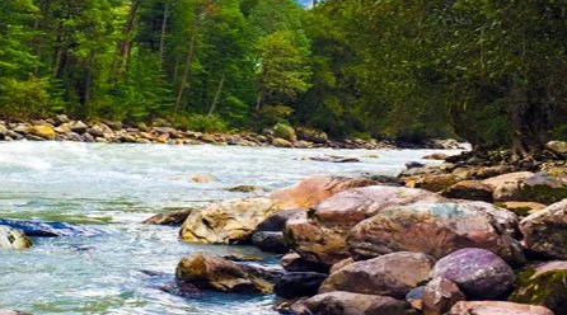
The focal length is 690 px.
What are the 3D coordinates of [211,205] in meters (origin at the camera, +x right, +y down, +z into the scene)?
(-1.13, 0.73, 10.72)

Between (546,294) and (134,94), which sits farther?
(134,94)

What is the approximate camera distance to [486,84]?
18.5m

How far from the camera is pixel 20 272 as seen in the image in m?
7.08

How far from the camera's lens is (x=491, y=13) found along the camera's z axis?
7.27m

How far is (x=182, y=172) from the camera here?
2151 centimetres

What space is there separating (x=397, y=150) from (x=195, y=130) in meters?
18.4

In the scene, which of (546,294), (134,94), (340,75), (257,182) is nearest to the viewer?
(546,294)

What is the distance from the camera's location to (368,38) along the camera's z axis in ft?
71.4

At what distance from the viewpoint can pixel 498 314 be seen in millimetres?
5391

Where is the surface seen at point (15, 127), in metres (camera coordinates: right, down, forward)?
(-12.53, -1.36, 31.01)

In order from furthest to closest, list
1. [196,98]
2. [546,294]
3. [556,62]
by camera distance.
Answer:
[196,98] > [556,62] > [546,294]

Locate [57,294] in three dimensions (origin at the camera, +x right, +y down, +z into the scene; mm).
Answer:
(-2138, 1298, 6422)

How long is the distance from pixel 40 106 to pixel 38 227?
2873cm

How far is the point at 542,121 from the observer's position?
19983mm

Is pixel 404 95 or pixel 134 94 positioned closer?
pixel 404 95

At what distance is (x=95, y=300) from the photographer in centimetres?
634

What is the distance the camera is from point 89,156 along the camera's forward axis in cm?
2377

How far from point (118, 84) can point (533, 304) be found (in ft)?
141

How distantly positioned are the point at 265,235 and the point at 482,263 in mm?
3870

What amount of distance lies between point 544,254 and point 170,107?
46.1 meters

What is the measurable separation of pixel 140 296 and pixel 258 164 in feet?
71.4

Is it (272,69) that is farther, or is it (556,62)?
(272,69)
